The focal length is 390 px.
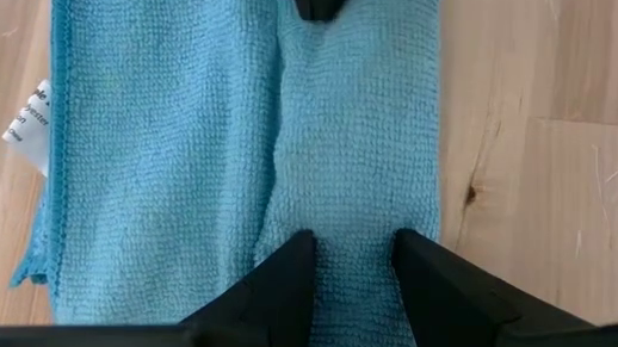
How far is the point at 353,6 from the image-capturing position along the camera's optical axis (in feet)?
0.36

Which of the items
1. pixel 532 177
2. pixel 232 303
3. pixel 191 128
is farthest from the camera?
pixel 191 128

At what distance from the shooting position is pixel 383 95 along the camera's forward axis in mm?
104

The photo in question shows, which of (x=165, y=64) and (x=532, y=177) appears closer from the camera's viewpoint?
(x=532, y=177)

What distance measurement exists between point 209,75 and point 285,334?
3.31 inches

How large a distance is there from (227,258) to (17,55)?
0.324 feet

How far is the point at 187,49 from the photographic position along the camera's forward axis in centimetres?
12.4

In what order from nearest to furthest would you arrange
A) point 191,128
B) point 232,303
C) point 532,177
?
point 232,303, point 532,177, point 191,128

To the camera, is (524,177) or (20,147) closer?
(524,177)

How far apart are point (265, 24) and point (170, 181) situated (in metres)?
0.06

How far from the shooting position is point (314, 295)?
0.10 meters

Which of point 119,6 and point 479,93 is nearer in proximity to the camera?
point 479,93

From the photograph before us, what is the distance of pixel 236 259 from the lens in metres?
0.11

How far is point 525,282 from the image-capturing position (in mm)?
96

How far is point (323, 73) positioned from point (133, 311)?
9.1cm

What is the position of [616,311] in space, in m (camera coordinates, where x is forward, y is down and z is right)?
(0.091, 0.034, 0.075)

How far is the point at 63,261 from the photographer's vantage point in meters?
0.12

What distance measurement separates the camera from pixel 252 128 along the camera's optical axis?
0.11 meters

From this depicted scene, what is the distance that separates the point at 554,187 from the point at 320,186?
0.06 meters

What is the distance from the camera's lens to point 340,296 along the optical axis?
0.10 m

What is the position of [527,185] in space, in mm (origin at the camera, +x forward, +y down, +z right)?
(97, 3, 56)

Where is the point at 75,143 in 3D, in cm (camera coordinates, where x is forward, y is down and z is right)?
(12.6, -1.0, -7.5)

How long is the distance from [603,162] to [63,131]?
0.513ft
